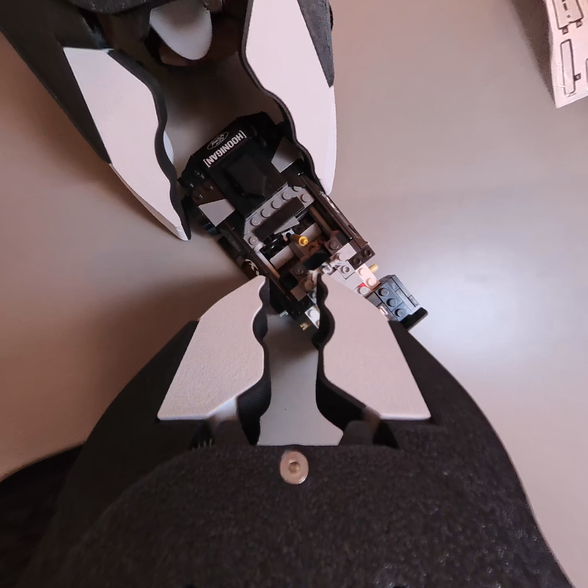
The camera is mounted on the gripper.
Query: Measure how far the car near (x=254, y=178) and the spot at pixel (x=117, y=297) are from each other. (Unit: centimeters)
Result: ~12.5cm
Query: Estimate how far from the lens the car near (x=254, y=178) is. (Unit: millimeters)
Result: ~135mm
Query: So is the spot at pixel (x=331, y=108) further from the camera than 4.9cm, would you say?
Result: Yes
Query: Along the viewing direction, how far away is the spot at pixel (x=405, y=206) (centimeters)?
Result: ~17.4cm
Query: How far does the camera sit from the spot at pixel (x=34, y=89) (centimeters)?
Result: ~16.3cm
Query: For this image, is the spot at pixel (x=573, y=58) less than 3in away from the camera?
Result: No
